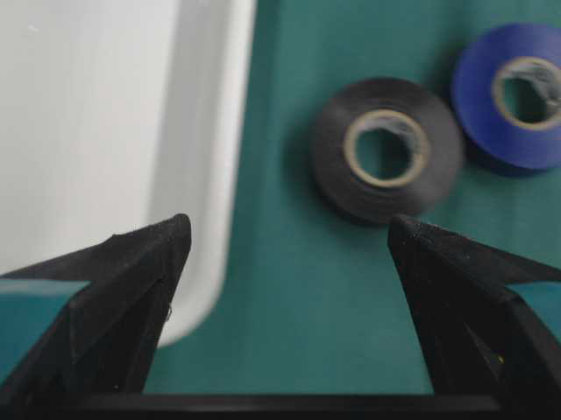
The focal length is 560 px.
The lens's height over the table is 0.260 m.
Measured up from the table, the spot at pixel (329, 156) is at 0.016 m.
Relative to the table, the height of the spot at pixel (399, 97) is 0.017 m.
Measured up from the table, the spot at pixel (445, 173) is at 0.016 m.
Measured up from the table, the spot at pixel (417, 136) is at 0.016 m.
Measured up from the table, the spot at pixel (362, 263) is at 0.000 m.
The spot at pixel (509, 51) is 0.017 m above the table.
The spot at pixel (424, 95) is 0.017 m above the table.
